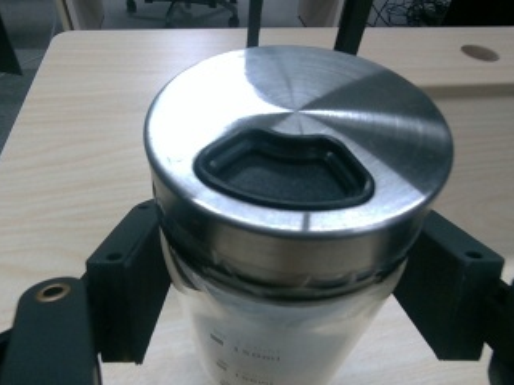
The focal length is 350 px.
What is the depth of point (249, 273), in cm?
6.3
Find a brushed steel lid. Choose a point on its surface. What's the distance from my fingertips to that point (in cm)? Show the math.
Where the fingertips would meet: pixel (278, 216), depth ≈ 11.4 cm
Brushed steel lid: pixel (299, 140), depth ≈ 7.0 cm
Ahead = object depth − fingertip depth = 7.0 − 11.4 = -4.4 cm
Right of the fingertips ≈ 0.1 cm
Down from the fingertips ≈ -1.8 cm
Straight-line distance = √(ahead² + right² + down²) = √((-4.4)² + 0.1² + (-1.8)²) = 4.8 cm
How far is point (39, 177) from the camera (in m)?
0.308
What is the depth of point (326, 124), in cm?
7.3
